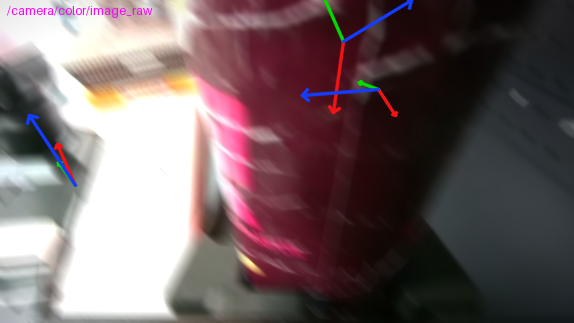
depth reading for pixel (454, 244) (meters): 0.229
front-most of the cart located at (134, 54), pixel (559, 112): pixel (559, 112)
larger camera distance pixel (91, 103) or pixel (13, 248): pixel (91, 103)
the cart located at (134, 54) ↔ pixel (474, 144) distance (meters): 0.708
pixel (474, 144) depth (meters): 0.320
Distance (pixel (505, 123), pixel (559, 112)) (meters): 0.051
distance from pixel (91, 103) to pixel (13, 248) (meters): 0.469
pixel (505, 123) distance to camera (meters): 0.292
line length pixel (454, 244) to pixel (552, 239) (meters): 0.077
